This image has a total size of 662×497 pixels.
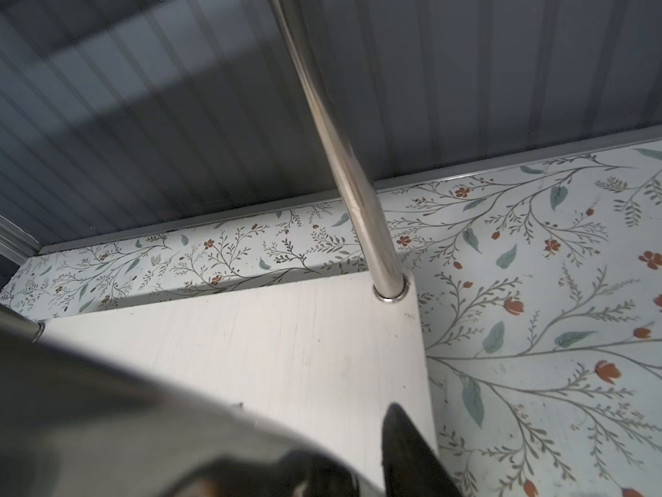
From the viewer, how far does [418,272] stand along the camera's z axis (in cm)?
36.2

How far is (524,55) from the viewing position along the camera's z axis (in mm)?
346

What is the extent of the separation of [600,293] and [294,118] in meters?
0.366

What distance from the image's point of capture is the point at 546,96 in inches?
14.87

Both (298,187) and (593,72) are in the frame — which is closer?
(593,72)

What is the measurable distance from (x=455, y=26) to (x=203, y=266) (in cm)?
42.1

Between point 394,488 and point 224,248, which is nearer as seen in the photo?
point 394,488

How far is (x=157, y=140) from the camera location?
469mm

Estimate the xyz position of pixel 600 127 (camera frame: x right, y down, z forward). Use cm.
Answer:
(32.1, -13.6, 40.2)

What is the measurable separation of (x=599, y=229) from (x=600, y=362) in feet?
0.410

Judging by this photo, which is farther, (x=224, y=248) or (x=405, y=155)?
(x=224, y=248)

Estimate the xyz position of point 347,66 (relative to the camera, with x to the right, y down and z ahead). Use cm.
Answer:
(1.7, -19.6, 36.7)

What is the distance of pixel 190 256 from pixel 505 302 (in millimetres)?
425

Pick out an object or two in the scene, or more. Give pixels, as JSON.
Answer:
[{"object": "blurred leg", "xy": [65, 405]}]

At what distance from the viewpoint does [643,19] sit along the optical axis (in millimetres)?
316

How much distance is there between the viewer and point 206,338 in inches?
12.45

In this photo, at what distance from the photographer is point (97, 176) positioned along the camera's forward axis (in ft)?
1.774

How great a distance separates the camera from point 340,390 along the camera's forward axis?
249 mm
